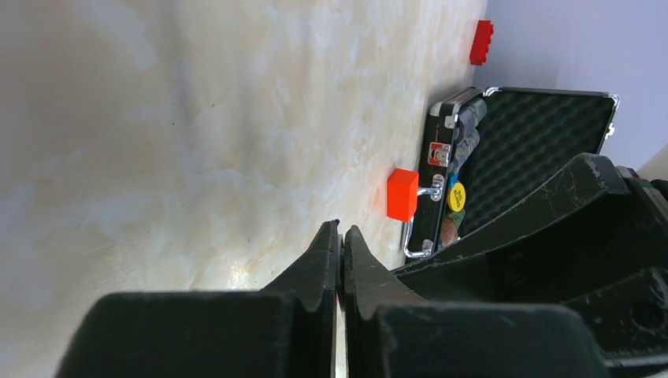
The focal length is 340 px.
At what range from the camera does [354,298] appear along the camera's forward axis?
0.072 m

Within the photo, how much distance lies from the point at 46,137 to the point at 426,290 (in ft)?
0.509

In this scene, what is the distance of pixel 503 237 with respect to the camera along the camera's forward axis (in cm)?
14.3

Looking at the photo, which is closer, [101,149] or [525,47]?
[101,149]

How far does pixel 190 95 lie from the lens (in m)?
0.127

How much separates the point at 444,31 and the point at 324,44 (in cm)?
27.0

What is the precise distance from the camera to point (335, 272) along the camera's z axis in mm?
94

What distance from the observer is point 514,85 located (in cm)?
67.0

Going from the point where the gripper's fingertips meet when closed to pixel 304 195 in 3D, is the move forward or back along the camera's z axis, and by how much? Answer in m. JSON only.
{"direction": "forward", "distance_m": 0.066}

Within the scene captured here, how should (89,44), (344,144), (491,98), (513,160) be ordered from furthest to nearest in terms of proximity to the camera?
(513,160) > (491,98) > (344,144) > (89,44)

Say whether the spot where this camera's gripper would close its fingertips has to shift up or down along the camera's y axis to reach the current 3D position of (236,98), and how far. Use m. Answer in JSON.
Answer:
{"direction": "up", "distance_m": 0.059}

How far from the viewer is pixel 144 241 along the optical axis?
12.5 cm

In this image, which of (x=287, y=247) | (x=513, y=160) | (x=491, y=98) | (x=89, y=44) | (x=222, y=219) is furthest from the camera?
(x=513, y=160)

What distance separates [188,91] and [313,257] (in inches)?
3.09

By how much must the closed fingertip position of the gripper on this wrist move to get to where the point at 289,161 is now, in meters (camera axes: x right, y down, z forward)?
(-0.028, -0.035, 0.044)

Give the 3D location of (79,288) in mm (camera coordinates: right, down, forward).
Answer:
(-84, 32, 108)

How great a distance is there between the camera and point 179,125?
12.7 cm

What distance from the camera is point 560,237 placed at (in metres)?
0.136

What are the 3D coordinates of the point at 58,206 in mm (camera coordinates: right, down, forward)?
(-82, 5, 98)

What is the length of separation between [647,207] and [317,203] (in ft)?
0.554

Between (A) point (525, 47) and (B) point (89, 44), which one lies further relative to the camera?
(A) point (525, 47)

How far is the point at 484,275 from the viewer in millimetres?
155

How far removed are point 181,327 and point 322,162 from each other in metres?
0.196

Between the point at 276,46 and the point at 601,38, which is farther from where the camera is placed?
the point at 601,38

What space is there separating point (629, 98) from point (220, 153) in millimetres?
729

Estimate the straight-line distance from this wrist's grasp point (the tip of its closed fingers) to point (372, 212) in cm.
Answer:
18.8

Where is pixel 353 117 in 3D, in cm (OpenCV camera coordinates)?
(1.0, -5.2, 24.9)
